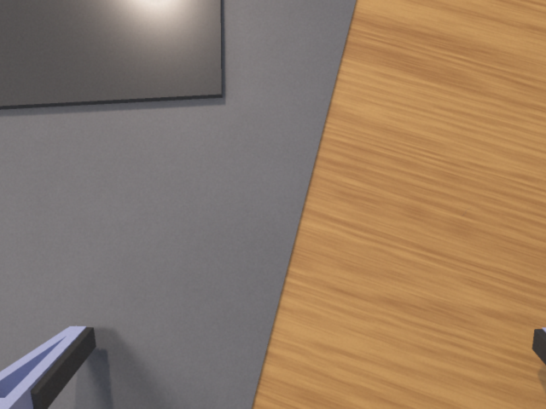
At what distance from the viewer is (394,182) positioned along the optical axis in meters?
0.129

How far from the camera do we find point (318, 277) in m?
0.123

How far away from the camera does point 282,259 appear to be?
12.4cm

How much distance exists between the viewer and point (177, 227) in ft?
0.418

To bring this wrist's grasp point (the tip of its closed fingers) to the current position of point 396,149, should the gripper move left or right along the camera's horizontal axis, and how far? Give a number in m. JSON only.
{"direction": "right", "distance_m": 0.026}

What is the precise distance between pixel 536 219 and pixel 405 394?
5.7cm

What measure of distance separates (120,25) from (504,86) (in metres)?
0.114

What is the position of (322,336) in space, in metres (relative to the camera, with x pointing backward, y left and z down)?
(-0.119, -0.013, 0.034)

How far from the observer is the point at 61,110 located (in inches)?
5.44

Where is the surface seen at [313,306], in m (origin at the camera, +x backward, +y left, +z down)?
(-0.121, -0.010, 0.026)

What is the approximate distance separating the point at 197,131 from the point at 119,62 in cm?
3.2

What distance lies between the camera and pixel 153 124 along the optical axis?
0.136 meters

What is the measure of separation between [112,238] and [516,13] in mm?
135

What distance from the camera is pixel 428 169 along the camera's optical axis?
12.9 centimetres

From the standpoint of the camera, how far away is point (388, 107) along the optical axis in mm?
134

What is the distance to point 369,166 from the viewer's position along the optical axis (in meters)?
0.130

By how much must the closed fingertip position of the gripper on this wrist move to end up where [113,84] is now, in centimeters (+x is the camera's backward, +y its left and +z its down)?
(-2.3, 5.5, -6.7)

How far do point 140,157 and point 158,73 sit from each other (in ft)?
0.083

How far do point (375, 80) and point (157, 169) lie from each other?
6.8cm

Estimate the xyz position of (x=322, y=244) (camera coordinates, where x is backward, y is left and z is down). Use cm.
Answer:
(-12.5, -1.3, 1.1)
